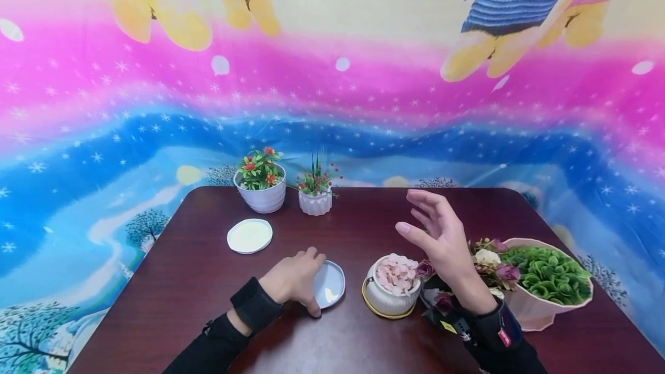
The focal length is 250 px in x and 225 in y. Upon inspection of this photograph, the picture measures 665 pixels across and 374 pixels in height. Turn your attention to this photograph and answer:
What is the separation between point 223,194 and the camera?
0.765m

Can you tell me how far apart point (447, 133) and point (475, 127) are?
0.068 metres

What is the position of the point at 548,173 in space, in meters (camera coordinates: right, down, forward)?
(0.618, -0.044, 0.716)

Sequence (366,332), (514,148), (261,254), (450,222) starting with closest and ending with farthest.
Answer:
(450,222) → (366,332) → (261,254) → (514,148)

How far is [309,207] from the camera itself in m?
0.638

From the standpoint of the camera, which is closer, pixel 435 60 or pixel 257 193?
pixel 435 60

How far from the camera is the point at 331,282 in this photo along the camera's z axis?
0.496 meters

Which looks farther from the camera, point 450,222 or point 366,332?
point 366,332

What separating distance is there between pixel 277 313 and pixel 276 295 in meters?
0.031

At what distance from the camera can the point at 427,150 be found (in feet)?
2.230

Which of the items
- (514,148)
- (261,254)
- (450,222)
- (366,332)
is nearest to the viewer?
(450,222)

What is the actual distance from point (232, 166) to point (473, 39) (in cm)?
62.1

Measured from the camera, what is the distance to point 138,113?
52.9 centimetres

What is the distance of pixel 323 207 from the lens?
650 mm

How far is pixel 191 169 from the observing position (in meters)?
0.682

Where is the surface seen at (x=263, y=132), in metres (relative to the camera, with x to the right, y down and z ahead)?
(-0.175, -0.154, 0.626)

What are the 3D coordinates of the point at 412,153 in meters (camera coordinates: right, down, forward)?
(0.220, -0.104, 0.686)

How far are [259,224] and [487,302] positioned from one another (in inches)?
19.01

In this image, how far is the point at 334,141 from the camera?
667mm

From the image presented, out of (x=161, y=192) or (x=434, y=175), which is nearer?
(x=161, y=192)

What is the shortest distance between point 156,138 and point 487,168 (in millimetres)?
865

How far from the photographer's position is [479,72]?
475 mm

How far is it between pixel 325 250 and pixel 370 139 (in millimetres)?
326
